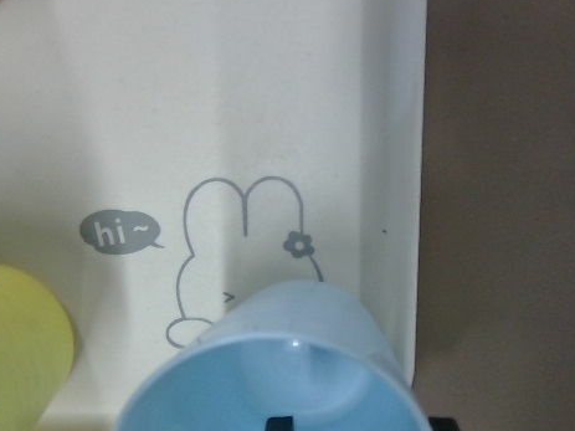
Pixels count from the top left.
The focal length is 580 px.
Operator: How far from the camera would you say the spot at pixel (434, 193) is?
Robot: 197 mm
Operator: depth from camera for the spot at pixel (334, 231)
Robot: 200 mm
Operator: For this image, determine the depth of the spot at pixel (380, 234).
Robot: 199 mm
